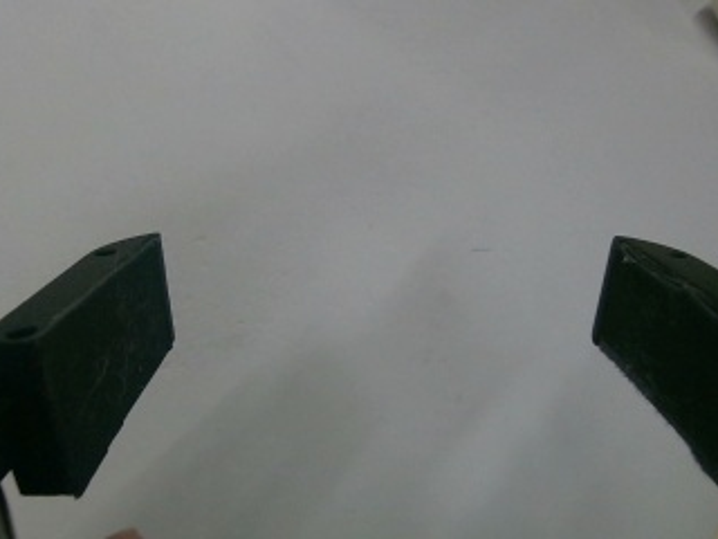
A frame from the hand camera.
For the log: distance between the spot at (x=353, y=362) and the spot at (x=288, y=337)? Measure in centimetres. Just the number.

2.1

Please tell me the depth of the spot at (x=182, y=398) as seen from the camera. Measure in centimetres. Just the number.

13.5

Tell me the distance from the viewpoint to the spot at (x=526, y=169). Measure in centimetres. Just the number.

18.9

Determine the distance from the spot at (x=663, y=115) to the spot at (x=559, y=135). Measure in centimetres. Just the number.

5.4

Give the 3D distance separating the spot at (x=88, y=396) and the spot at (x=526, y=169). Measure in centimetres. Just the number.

16.7

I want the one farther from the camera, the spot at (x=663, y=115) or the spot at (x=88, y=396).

spot at (x=663, y=115)

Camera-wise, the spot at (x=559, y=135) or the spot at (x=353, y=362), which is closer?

spot at (x=353, y=362)

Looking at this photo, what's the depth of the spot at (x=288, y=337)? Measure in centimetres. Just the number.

14.6

